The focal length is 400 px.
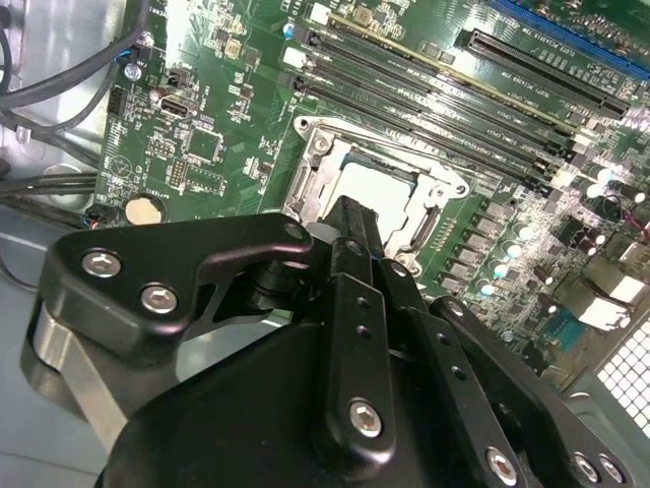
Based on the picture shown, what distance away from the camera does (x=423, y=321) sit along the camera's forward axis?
3.84 inches

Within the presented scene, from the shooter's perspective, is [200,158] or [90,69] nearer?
[90,69]

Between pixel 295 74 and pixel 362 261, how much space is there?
12.3 centimetres

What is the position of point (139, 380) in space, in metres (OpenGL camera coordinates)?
(-0.030, -0.023, -0.066)

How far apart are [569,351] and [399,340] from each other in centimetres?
21.8

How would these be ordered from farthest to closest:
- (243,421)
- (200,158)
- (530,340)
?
(530,340)
(200,158)
(243,421)

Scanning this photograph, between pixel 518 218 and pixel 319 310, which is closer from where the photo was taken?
pixel 319 310

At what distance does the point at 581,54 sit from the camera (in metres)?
0.198

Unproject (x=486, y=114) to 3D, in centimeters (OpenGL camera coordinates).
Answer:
(8.5, 6.6, -20.8)

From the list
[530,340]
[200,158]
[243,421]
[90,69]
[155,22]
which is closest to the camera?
[243,421]

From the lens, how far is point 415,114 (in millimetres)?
208

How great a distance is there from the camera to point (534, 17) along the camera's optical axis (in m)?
0.183

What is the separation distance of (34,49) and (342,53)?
0.164m

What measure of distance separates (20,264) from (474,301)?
0.269m

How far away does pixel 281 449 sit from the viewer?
0.060 m

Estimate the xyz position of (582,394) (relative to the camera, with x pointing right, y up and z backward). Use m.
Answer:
(0.158, -0.093, -0.242)

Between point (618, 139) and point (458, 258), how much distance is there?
106mm

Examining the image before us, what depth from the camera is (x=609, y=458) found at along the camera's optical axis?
0.269 ft

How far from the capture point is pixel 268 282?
107 millimetres

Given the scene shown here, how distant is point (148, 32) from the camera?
0.194m

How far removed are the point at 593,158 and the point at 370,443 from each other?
0.227 metres

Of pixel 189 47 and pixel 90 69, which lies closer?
pixel 90 69

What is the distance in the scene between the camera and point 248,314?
0.107m
